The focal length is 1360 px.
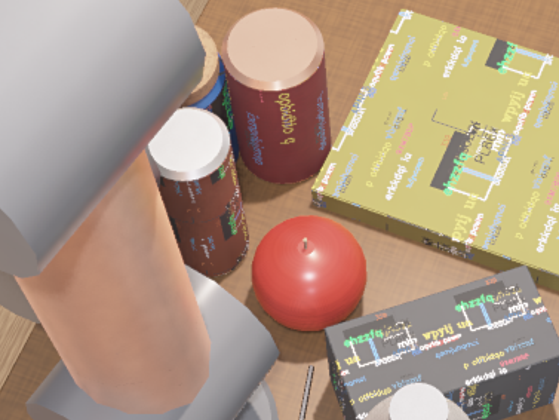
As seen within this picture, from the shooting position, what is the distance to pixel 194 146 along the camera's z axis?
2.725 feet

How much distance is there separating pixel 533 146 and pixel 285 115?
0.182 m

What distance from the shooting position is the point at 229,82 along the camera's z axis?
35.05 inches

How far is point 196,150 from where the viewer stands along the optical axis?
82.9cm

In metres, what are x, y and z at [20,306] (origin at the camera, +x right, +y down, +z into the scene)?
(-0.152, 0.057, 0.808)

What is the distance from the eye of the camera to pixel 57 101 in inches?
19.67

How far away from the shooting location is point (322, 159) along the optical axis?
962 mm

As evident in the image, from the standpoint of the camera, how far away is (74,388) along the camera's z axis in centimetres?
73.4

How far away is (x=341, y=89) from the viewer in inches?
39.65

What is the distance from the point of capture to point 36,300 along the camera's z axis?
632mm

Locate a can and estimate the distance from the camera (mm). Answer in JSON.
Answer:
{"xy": [278, 94], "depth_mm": 870}

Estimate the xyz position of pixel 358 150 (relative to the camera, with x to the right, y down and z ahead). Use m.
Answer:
(0.055, -0.042, 0.954)
